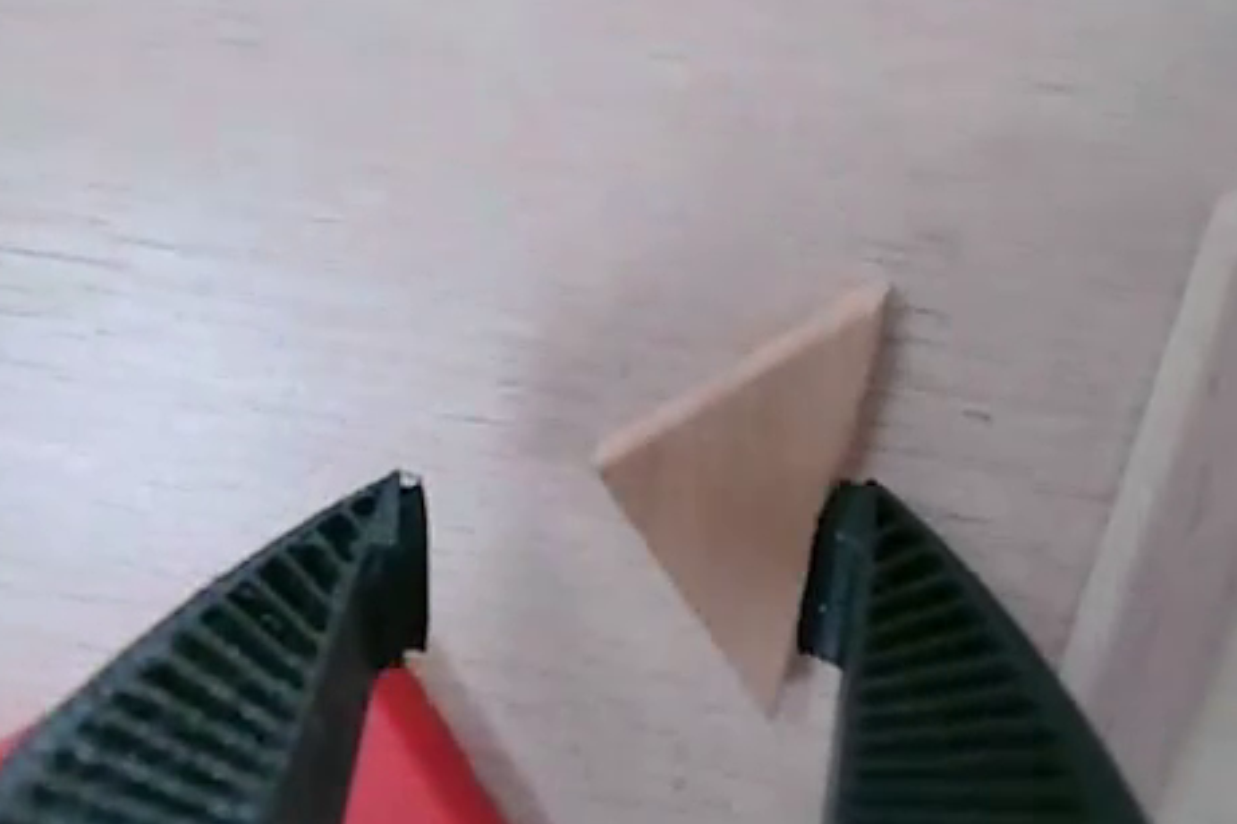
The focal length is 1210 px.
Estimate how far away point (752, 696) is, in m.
0.142
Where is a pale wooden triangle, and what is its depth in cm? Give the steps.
Pixel: (723, 476)
Edge pixels: (616, 434), (824, 495)
Apparent size = sqrt((824 - 616)^2 + (495 - 434)^2) = 217 px
True size: about 2.4 cm
Depth = focal length * true size / apparent size = 1210 * 2.4 / 217 = 13.4 cm
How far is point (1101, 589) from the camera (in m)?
0.129
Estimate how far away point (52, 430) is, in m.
0.156
